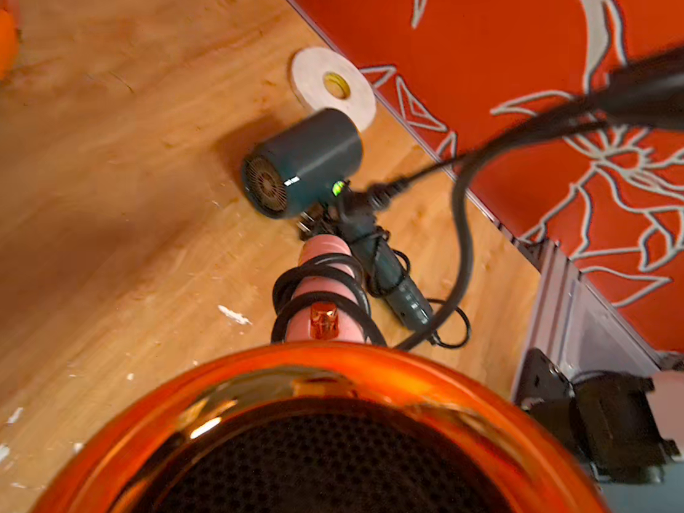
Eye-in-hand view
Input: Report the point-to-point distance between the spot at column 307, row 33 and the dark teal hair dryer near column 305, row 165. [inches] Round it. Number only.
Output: 11
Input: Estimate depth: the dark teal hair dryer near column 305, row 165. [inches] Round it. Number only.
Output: 15
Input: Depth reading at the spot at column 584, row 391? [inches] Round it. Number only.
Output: 17
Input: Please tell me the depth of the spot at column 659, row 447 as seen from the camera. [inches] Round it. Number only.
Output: 15
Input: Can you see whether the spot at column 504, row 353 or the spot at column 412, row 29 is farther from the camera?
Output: spot at column 412, row 29
